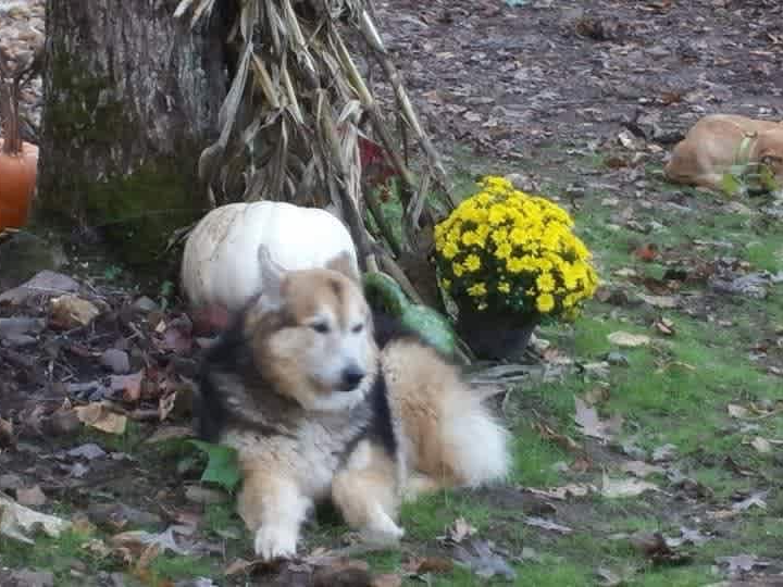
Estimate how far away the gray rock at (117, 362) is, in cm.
606.2
